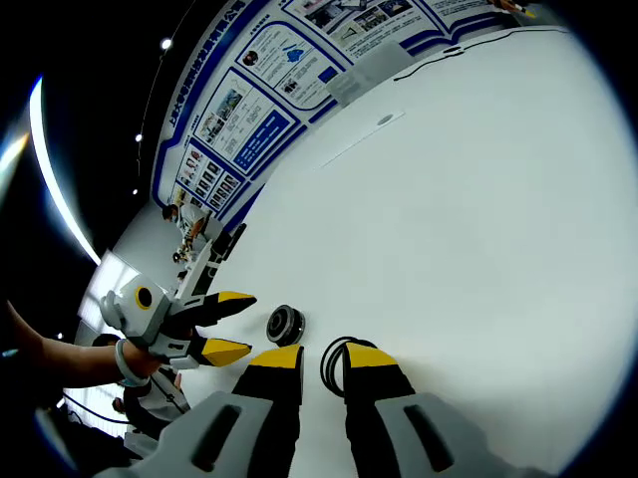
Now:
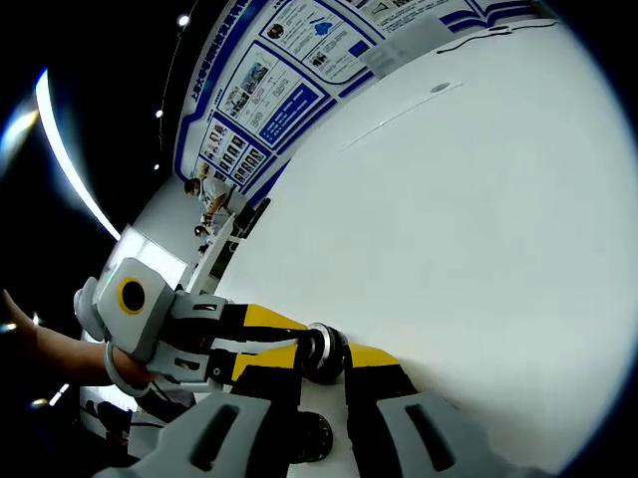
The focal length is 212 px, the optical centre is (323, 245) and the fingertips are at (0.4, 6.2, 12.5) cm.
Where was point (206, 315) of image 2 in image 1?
[193, 305]
